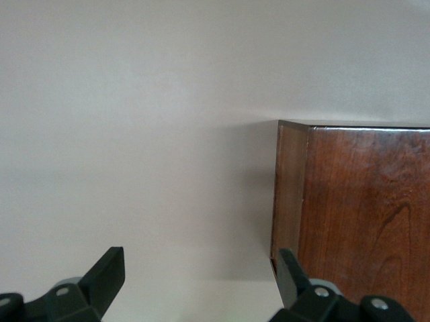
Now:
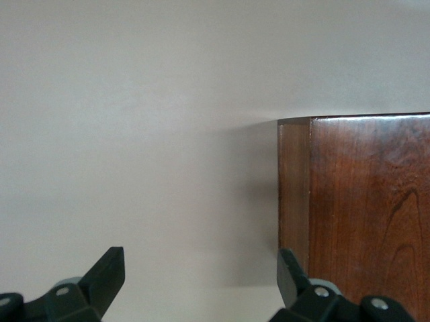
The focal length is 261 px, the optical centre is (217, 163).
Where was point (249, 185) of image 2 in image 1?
[246, 183]
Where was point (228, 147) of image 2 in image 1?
[227, 144]
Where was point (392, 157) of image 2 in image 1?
[388, 171]
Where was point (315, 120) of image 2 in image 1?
[314, 129]
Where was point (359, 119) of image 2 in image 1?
[359, 130]
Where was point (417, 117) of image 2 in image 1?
[418, 131]
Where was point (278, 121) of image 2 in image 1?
[279, 122]
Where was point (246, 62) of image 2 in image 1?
[250, 59]
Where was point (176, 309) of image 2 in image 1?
[168, 297]
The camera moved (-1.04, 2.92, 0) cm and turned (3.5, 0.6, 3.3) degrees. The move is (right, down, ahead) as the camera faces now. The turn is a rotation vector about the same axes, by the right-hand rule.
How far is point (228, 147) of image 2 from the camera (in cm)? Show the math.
Same point in image 1: (227, 144)
Lens distortion: small
Corrected for the turn = (227, 144) rotated by (-3.5, -0.6, -3.3) degrees = (224, 160)
Parallax in y = 160 - 147 = 13 px
Pixels from centre = 160 - 163 = -3 px
Depth = (focal length * move down - pixels from centre * move ahead) / parallax = (261 * 2.92 - (-3) * 0) / 13 = (762.12 - 0) / 13 = 762.12 / 13 = 58.6 cm
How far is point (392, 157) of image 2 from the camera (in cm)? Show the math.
Same point in image 1: (388, 171)
Lens distortion: small
Corrected for the turn = (388, 171) rotated by (-3.5, -0.6, -3.3) degrees = (385, 177)
Parallax in y = 177 - 157 = 20 px
Pixels from centre = 177 - 163 = 14 px
Depth = (focal length * move down - pixels from centre * move ahead) / parallax = (261 * 2.92 - 14 * 0) / 20 = (762.12 - 0) / 20 = 762.12 / 20 = 38.1 cm
